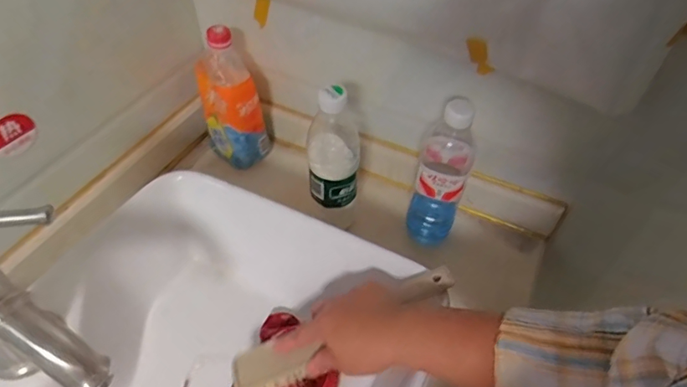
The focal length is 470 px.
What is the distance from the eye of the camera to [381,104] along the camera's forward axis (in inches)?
25.59

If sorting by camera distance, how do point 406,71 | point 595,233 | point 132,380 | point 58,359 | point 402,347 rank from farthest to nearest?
1. point 595,233
2. point 406,71
3. point 132,380
4. point 402,347
5. point 58,359

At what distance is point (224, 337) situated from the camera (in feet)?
1.82

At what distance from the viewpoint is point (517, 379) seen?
34.5 centimetres

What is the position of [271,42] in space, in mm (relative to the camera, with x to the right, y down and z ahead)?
(-101, -214, 664)

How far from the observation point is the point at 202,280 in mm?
589

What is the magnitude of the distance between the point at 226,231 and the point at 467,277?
316mm

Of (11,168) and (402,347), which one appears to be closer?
(402,347)

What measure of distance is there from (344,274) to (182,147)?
0.40 metres

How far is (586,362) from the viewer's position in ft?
1.07

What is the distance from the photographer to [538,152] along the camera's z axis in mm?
579

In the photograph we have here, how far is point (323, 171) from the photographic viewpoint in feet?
1.89

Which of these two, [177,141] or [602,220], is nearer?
[602,220]

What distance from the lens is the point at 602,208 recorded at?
61.7 centimetres

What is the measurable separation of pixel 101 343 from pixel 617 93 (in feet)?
1.99

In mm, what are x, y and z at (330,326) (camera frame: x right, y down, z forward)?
(-11, 117, 430)

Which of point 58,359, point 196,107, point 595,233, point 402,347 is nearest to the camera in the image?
point 58,359

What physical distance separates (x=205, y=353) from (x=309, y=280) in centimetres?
13.7

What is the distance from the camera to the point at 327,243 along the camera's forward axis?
52.8 centimetres

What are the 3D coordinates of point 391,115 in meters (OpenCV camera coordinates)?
(0.068, -0.111, 0.658)

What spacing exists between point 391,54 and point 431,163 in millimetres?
150

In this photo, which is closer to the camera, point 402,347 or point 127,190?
point 402,347

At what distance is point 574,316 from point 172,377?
1.332 feet
